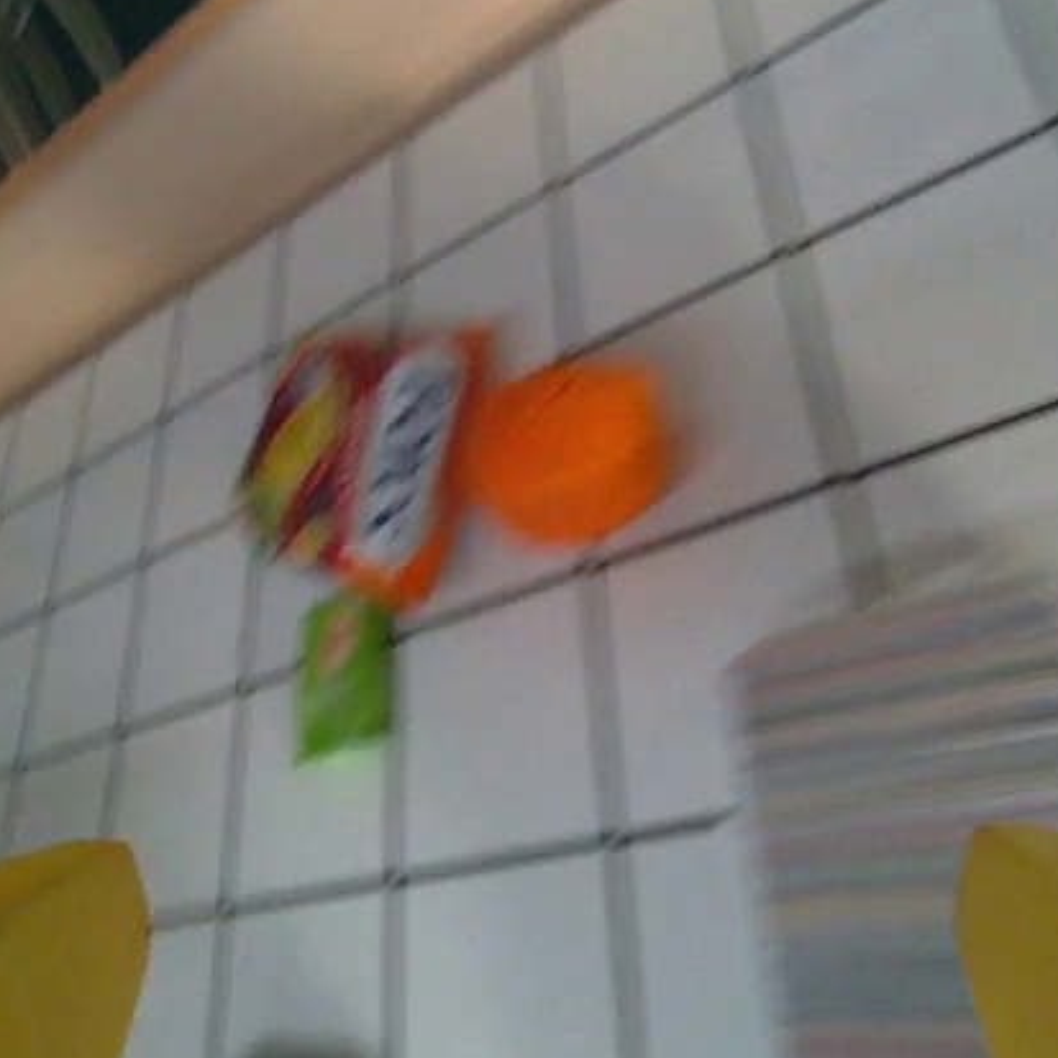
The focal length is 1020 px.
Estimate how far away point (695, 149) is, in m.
0.428
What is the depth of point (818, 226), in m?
0.373
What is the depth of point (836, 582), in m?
0.319
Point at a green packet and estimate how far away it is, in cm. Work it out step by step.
Pixel: (349, 631)
Opposite edges: (343, 748), (348, 594)
Size in the image = √((348 − 343)² + (748 − 594)²) = 154 px
Physical size ≈ 6.5 cm
Distance = focal length × physical size ÷ size in the image = 1020 × 6.5 ÷ 154 = 43.1 cm
